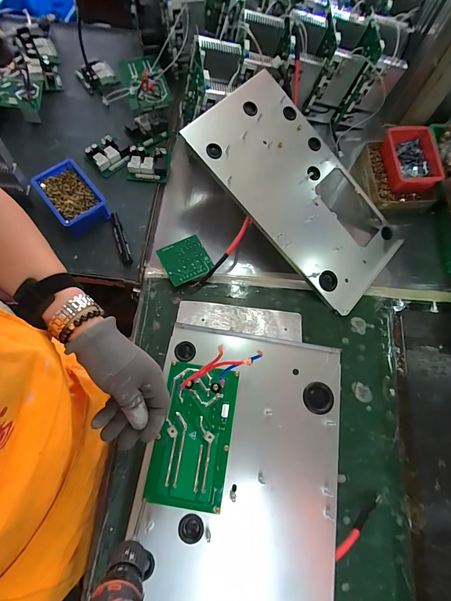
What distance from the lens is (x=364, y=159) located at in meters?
0.732

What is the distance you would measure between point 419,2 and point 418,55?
0.107 metres

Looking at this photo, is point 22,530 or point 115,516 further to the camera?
point 115,516

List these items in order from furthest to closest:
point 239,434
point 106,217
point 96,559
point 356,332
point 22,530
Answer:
point 106,217
point 356,332
point 96,559
point 239,434
point 22,530

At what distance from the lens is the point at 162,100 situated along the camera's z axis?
2.436ft

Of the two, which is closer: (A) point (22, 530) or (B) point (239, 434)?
(A) point (22, 530)

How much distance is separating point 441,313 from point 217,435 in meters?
0.537

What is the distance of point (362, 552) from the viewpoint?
493 mm

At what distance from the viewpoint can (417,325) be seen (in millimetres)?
626

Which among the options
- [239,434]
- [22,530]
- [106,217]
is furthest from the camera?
[106,217]

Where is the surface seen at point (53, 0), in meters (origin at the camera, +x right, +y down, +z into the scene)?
(-1.053, -1.832, 1.880)

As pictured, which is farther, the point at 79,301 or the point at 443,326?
the point at 443,326

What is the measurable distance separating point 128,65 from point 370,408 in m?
0.959

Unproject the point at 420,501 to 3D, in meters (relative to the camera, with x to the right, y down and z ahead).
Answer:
(0.330, 0.340, 0.520)

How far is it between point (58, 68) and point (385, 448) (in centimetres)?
120.4

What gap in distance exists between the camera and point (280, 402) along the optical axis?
423 millimetres

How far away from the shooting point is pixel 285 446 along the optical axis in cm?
40.4

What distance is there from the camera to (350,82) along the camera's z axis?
702 mm

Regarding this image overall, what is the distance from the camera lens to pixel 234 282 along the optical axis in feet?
2.098

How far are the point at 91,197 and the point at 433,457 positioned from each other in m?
0.836

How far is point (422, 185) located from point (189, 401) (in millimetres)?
652

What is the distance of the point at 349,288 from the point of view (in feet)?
2.074

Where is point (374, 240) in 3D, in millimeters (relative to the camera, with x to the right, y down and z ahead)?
(327, -131, 674)
